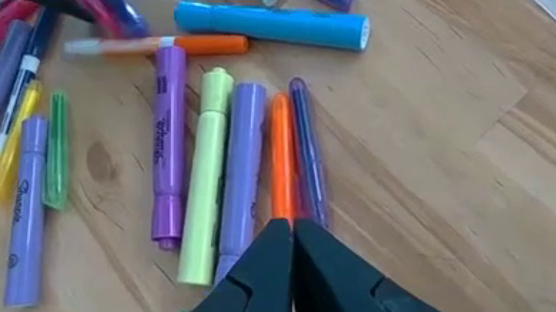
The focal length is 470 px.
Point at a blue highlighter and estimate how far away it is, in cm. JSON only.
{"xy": [320, 29], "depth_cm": 25.1}
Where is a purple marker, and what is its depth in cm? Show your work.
Location: (24, 247)
Edge pixels: (21, 305), (37, 115)
Size in the image = √((37 - 21)² + (305 - 115)²) = 191 px
Physical size ≈ 11.8 cm
Depth = focal length · physical size / size in the image = 470 · 11.8 / 191 = 29.0 cm
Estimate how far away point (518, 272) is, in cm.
19.9
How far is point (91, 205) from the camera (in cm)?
28.0
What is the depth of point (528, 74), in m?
0.223
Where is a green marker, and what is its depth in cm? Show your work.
Location: (203, 207)
Edge pixels: (194, 283), (220, 68)
Size in the image = √((220 - 194)² + (283 - 68)²) = 217 px
Physical size ≈ 11.8 cm
Depth = focal length · physical size / size in the image = 470 · 11.8 / 217 = 25.6 cm
